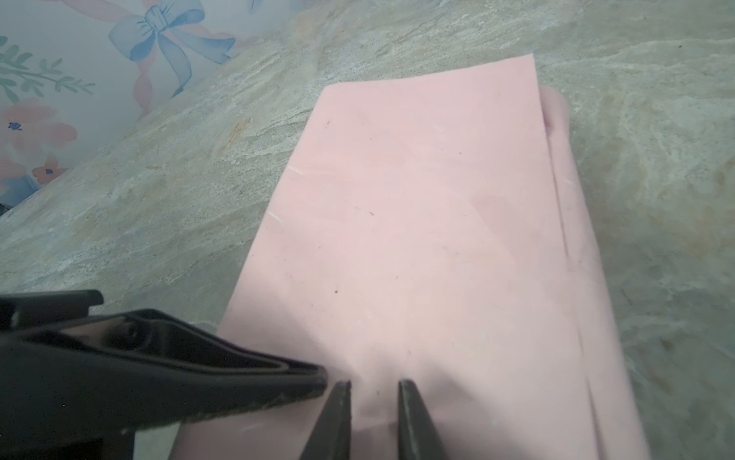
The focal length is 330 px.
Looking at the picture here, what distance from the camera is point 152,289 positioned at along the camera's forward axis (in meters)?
0.276

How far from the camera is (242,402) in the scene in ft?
0.303

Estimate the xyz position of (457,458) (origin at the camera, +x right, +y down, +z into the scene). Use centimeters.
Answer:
(1.8, 4.2, 6.7)

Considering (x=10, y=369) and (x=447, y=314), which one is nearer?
(x=10, y=369)

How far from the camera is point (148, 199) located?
1.163ft

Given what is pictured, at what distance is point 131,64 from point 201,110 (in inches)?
6.91

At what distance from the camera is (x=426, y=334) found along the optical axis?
108mm

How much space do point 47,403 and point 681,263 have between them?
0.249 metres

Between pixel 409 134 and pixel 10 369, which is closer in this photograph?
pixel 10 369

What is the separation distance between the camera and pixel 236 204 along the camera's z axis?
304 mm

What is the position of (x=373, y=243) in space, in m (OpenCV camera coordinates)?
(0.002, 0.005, 0.136)

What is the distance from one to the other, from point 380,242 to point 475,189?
0.043 m

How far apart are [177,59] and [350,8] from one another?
0.961 feet

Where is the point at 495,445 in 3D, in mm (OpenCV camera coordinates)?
(33, 51, 85)

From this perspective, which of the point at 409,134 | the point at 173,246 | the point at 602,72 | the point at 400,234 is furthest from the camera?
the point at 173,246

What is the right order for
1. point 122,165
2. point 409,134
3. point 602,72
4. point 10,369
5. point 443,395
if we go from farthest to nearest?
point 122,165 > point 602,72 > point 409,134 > point 443,395 > point 10,369

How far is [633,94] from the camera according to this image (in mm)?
232

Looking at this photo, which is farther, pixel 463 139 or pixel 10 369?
pixel 463 139

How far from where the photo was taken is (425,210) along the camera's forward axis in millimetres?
135

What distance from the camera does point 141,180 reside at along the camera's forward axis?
38.1 centimetres

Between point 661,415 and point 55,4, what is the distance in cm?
69.4

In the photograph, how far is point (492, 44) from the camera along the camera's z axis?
32.0 cm

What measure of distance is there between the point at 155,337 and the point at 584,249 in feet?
0.478
